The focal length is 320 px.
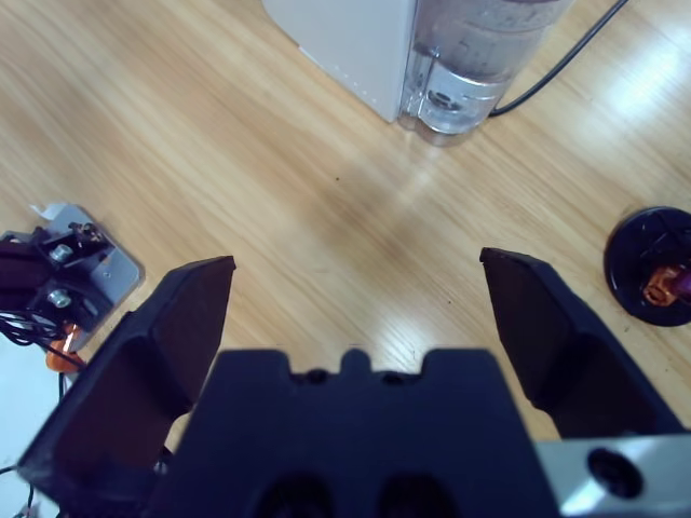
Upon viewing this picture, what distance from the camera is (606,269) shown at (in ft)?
0.972

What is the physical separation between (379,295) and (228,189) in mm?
183

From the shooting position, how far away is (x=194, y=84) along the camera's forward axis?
1.075ft

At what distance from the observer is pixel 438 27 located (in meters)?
0.185

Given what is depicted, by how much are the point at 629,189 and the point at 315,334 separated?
0.330m

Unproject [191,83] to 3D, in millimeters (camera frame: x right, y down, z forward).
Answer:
(-168, -197, 328)

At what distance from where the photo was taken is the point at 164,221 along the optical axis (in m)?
0.320

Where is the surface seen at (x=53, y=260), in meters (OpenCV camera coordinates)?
(-0.266, -0.012, 0.278)

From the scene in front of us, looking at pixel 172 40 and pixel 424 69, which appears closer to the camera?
pixel 424 69

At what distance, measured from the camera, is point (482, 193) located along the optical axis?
308mm

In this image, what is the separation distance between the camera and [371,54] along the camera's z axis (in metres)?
0.242

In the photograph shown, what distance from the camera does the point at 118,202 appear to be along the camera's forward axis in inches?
12.74

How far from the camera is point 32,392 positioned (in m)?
0.318

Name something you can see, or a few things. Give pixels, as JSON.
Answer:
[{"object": "clear water tank", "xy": [475, 66]}]

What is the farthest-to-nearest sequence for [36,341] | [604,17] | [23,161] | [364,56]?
[23,161], [604,17], [36,341], [364,56]

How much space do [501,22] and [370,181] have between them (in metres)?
0.168

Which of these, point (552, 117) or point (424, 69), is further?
point (552, 117)

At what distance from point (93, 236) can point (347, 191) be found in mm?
241
